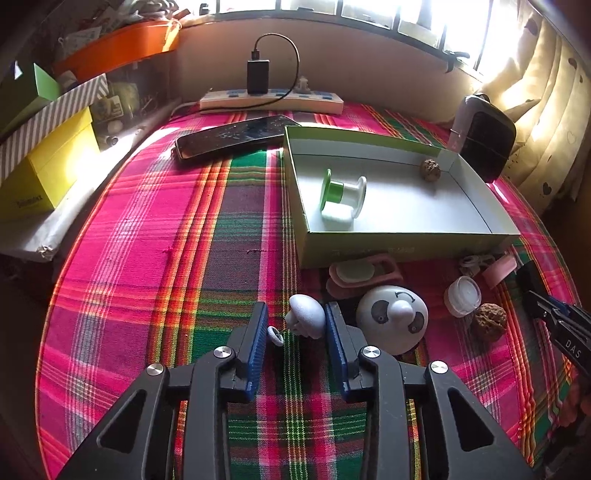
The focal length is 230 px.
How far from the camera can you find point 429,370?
0.205ft

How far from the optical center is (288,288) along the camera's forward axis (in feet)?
0.46

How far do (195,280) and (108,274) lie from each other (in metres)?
0.08

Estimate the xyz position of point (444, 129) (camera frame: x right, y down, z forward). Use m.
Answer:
(0.394, -0.323, 0.444)

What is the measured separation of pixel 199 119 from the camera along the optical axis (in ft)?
1.00

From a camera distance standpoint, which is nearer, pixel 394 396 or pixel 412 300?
pixel 394 396

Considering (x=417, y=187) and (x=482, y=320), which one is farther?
(x=417, y=187)

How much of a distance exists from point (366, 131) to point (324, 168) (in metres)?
0.16

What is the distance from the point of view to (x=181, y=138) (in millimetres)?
235

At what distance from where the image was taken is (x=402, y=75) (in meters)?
0.39

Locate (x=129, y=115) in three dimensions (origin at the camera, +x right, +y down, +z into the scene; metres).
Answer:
(-0.317, -0.260, 0.291)

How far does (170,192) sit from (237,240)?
0.09 meters

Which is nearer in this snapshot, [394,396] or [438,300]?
[394,396]

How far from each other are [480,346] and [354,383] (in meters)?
0.13

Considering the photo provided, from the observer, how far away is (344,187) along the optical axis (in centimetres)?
16.6

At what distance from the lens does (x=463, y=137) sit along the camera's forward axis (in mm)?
233

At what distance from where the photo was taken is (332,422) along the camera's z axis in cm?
9.2
